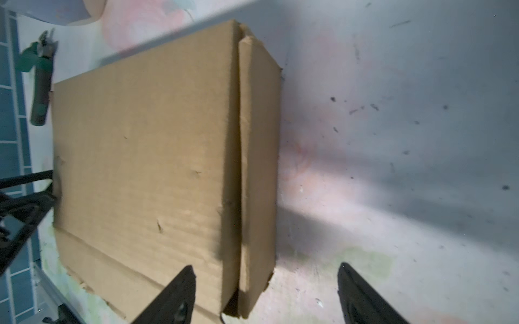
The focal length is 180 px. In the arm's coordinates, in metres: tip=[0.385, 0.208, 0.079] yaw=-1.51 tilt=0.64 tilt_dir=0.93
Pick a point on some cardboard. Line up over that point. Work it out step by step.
Cardboard: pixel (166, 144)
Spot straight below the gripper: (300, 229)
Offset right in the picture ≈ -0.075 m
Offset up in the picture ≈ 0.065 m
Picture right, in the arm's axes = (cos(yaw), sin(yaw)) = (cos(-1.51), sin(-1.51)) = (0.061, -0.998)
Picture up, in the arm's axes = (-sin(yaw), cos(yaw)) = (0.998, 0.061)
Move = offset right × picture right + offset up × picture up = -0.075 × (0.061, -0.998) + 0.065 × (0.998, 0.061) = (0.060, 0.079) m
Goal = tip + move = (0.385, 0.208) + (0.060, 0.079) = (0.445, 0.287) m
Distance to move = √(0.060² + 0.079²) = 0.099 m
Lined up already (within 0.02 m)? 0.099 ≥ 0.02, so no
